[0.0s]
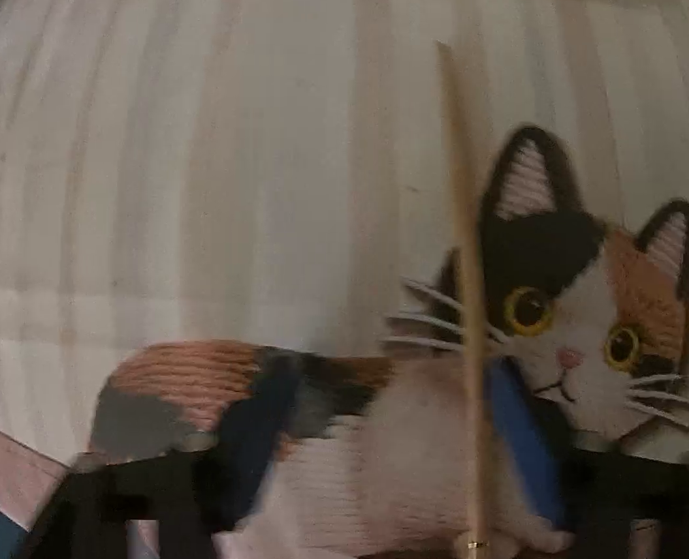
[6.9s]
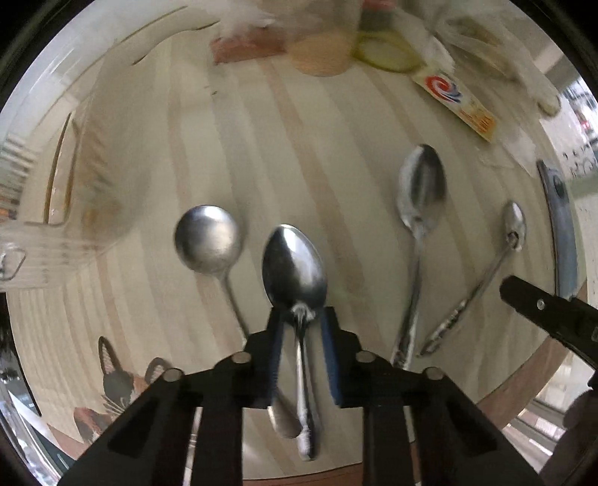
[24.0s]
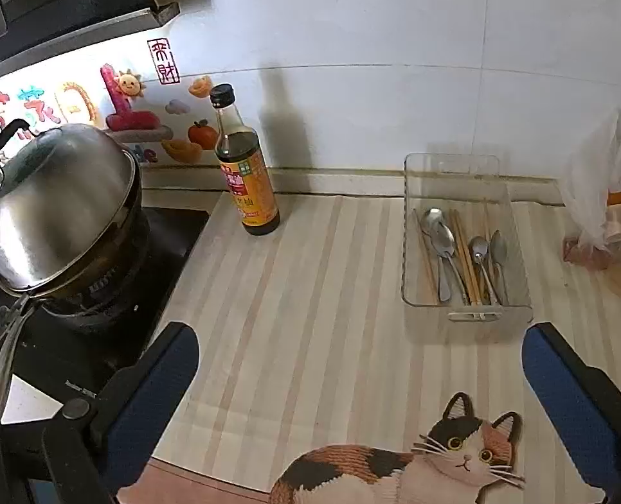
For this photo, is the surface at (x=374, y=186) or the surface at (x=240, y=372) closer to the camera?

surface at (x=240, y=372)

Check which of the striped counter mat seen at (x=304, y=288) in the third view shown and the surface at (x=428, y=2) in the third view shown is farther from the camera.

striped counter mat seen at (x=304, y=288) in the third view shown

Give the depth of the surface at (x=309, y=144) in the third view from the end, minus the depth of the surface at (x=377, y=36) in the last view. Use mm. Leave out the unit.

-311

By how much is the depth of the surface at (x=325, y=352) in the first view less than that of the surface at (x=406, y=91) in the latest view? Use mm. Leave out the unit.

368

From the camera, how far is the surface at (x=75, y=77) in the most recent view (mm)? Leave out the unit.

597

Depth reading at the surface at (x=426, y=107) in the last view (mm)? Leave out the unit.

511

